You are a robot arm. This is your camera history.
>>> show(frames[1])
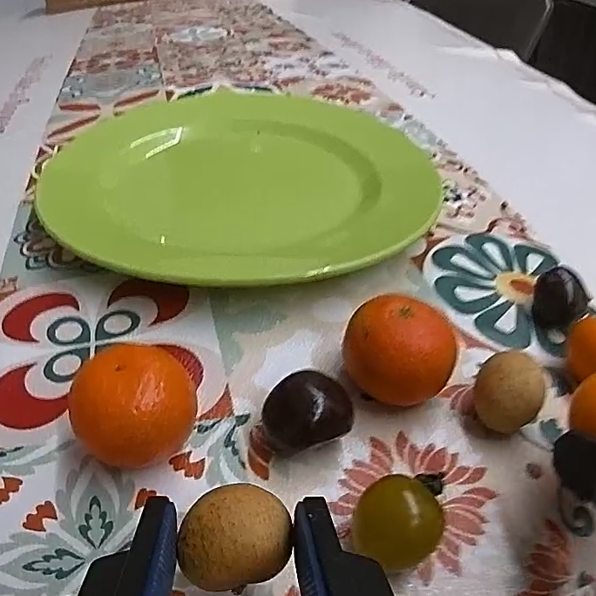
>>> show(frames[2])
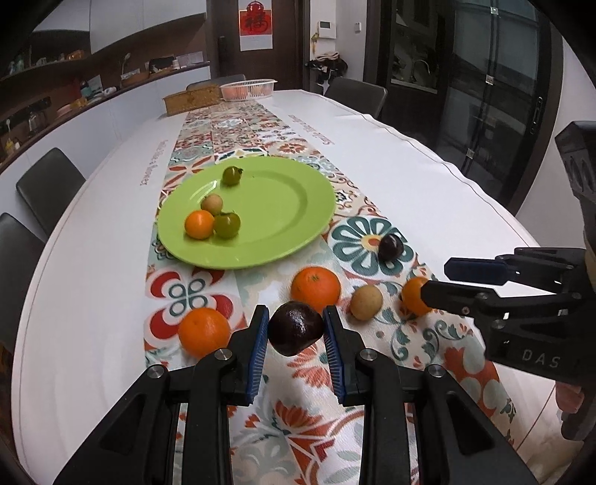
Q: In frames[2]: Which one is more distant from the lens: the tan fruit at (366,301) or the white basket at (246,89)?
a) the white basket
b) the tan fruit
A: a
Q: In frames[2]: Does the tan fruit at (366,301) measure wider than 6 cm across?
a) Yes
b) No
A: b
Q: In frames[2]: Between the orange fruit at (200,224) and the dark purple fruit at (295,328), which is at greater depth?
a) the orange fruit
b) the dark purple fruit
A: a
